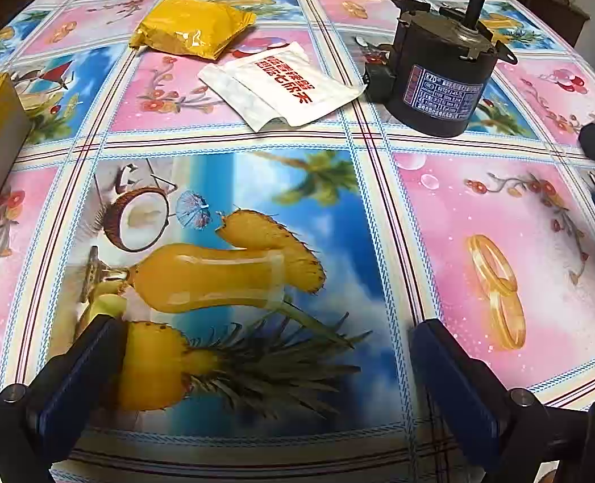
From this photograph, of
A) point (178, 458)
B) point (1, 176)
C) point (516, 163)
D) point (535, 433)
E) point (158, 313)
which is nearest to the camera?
point (535, 433)

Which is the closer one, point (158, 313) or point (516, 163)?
point (158, 313)

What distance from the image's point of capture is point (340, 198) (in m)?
0.148

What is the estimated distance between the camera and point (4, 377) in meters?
0.090

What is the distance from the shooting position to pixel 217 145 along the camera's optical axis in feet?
0.529

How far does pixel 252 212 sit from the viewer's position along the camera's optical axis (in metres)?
0.141

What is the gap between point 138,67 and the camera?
20.1 cm

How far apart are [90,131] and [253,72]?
99 mm

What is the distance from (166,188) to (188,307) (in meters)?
0.058

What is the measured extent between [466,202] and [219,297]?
0.394 feet

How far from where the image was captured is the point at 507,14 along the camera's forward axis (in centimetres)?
30.7

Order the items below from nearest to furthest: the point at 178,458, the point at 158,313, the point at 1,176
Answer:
the point at 178,458 → the point at 158,313 → the point at 1,176

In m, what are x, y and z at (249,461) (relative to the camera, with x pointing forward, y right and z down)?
(0.091, -0.013, 0.067)

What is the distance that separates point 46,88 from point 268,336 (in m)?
0.236

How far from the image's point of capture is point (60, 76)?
0.198m

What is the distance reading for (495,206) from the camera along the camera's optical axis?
0.155m

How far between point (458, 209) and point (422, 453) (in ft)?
0.348

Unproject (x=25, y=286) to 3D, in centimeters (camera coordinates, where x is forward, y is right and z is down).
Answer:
(11.2, -11.1, 2.0)

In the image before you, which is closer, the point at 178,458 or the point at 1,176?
the point at 178,458

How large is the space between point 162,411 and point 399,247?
0.348 feet

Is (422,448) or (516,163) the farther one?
(516,163)

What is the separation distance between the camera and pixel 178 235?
0.433ft

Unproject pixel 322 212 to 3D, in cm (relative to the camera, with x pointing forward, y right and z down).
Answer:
(14.4, 1.0, -1.2)
